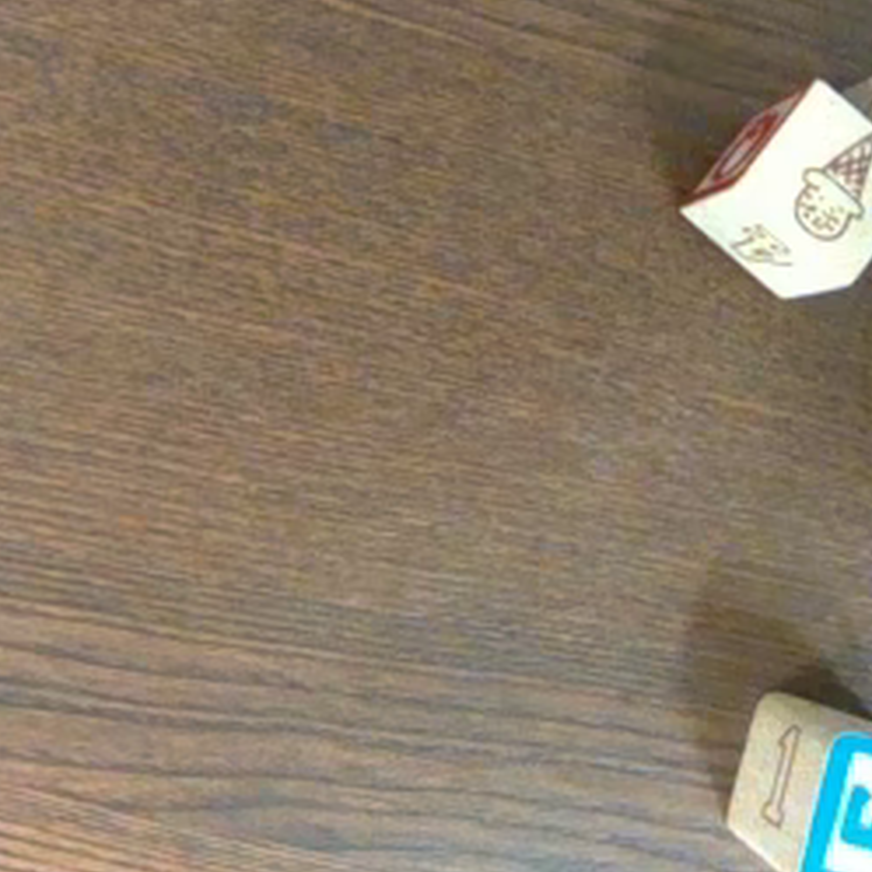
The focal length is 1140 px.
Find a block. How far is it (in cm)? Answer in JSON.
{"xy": [810, 187], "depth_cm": 22.2}
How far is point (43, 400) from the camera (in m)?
0.228
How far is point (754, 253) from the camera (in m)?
0.238
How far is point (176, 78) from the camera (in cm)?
23.9
